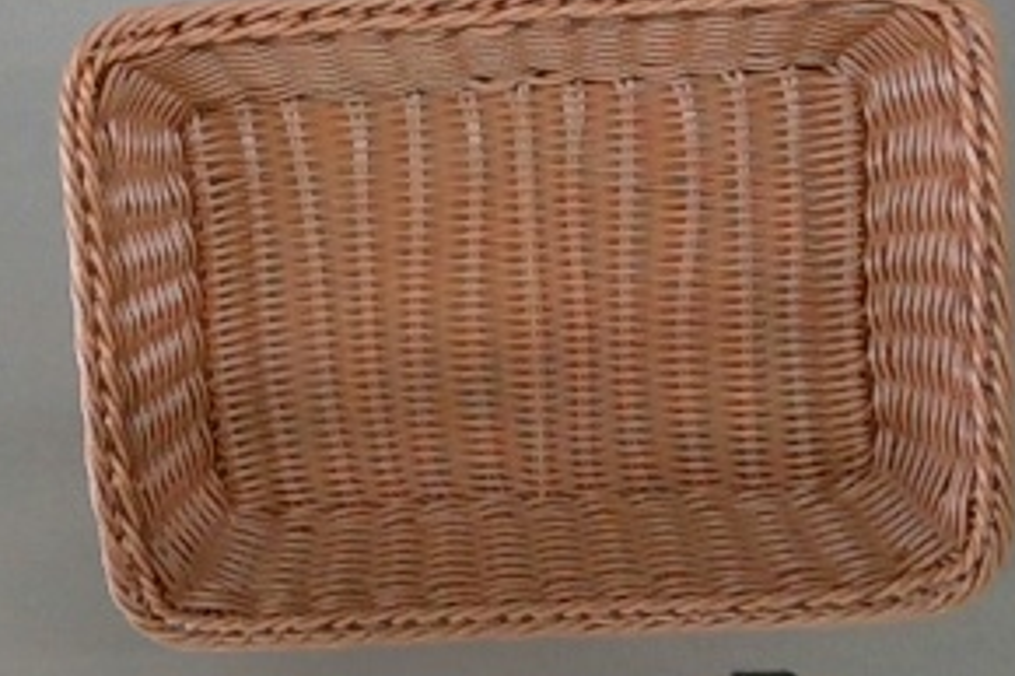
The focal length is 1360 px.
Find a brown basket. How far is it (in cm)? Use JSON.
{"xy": [519, 306], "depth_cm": 55.4}
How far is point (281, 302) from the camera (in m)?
0.556
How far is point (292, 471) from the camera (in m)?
0.562
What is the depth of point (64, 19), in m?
0.556
